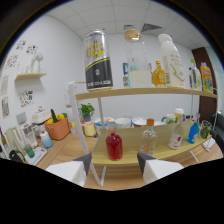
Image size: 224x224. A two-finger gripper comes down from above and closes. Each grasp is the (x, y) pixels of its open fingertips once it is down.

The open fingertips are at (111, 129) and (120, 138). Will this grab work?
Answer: Yes

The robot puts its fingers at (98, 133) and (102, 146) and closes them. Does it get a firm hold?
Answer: No

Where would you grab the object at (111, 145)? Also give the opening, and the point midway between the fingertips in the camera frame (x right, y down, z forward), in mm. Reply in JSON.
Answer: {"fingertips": [[104, 136], [120, 133]], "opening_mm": 36, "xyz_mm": [2, 49, 188]}

